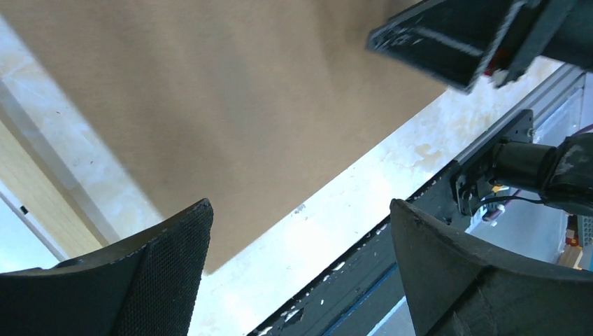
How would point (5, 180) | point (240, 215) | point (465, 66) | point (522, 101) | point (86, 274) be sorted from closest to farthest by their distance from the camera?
point (86, 274) < point (5, 180) < point (465, 66) < point (240, 215) < point (522, 101)

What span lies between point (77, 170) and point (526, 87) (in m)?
0.548

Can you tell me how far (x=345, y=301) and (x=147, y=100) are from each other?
0.272 m

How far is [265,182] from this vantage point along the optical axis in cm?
23.5

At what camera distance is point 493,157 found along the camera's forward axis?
1.325ft

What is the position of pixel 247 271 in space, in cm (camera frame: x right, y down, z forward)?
(-4.4, 8.5, 24.6)

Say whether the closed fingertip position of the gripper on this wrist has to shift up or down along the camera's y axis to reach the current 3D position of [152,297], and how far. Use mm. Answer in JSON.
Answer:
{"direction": "down", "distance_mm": 18}

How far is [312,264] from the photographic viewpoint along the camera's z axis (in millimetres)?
286

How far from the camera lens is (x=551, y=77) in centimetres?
47.9

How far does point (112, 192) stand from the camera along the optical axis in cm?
17.8

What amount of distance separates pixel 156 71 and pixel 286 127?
0.097 m

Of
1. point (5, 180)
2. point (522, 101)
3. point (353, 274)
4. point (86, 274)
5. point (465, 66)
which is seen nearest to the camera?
point (86, 274)

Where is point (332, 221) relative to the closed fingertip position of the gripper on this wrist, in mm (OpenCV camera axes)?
(29, 31, 138)

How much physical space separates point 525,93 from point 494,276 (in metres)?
0.491

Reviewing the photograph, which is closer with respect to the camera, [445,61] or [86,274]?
[86,274]

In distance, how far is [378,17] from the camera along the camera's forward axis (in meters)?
0.257

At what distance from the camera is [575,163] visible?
1.075 feet

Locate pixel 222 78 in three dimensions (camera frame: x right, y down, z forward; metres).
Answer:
(-0.052, -0.058, 0.197)

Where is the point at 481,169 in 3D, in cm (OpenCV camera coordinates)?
(24.0, 0.2, 40.0)

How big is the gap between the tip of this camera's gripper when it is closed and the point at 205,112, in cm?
9.6

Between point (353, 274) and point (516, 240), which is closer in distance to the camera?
point (353, 274)

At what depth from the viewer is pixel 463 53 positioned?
19.3cm

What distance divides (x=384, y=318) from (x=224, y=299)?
21.8 centimetres

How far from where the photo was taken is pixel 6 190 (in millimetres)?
152

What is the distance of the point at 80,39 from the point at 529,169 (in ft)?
1.495

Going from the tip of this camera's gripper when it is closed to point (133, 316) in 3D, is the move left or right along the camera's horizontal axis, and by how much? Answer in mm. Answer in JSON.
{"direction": "left", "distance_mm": 43}
